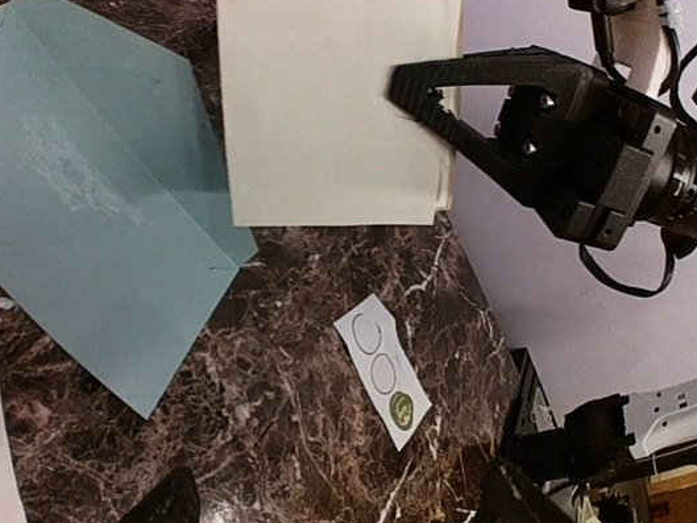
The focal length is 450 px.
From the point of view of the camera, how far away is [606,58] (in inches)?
6.58

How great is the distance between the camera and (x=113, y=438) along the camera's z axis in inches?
6.72

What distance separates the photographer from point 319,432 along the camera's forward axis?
271 mm

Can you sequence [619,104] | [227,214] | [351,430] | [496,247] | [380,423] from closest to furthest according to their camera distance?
1. [619,104]
2. [227,214]
3. [351,430]
4. [380,423]
5. [496,247]

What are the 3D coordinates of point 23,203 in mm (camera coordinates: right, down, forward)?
(-148, -26, 168)

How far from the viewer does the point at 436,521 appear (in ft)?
1.095

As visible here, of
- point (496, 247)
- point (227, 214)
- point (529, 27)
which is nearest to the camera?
point (227, 214)

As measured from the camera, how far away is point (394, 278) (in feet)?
1.360

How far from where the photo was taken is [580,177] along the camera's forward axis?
0.549 ft

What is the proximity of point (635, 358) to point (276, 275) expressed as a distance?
590 millimetres

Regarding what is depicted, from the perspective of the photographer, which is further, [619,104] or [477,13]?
[477,13]

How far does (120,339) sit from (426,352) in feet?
0.947

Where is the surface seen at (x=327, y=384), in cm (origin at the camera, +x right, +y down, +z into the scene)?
(-1.4, 8.1, 29.3)

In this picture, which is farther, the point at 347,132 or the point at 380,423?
the point at 380,423

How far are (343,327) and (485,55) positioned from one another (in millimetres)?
214

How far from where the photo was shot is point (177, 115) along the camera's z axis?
0.839 feet

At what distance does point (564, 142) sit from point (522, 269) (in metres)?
0.500

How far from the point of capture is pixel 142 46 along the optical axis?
24.8 centimetres

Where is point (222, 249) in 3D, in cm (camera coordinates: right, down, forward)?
(-7.4, -0.7, 26.0)

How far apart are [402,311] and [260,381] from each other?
0.184 metres

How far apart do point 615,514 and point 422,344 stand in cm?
355.6

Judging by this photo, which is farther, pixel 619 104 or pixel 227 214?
pixel 227 214

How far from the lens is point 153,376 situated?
0.645 ft
